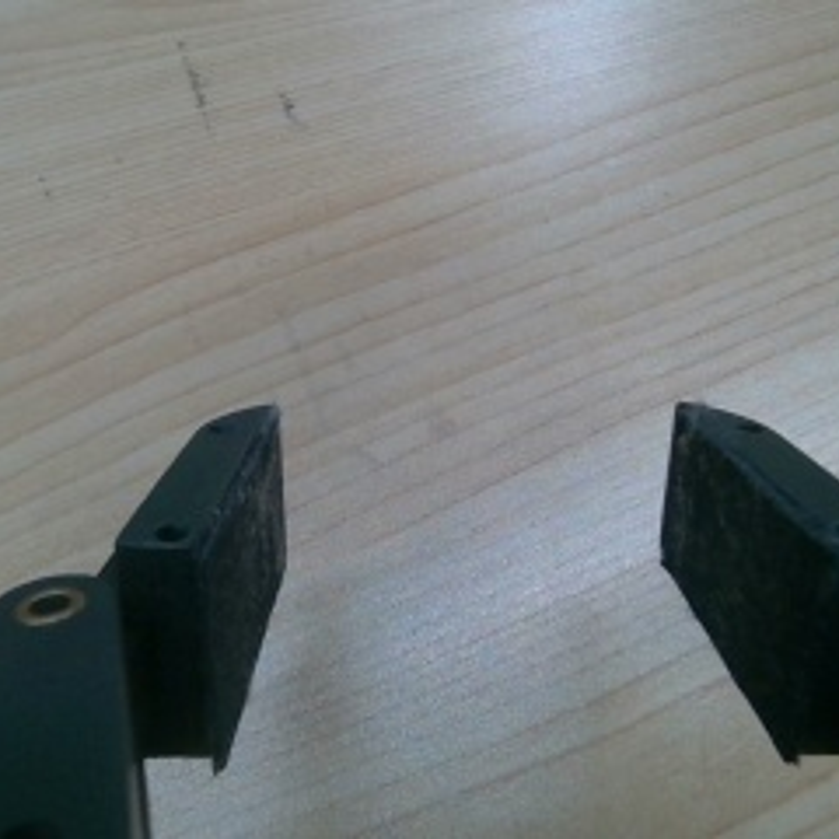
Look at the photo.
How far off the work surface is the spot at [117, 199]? 0.0cm
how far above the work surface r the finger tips 2.8cm
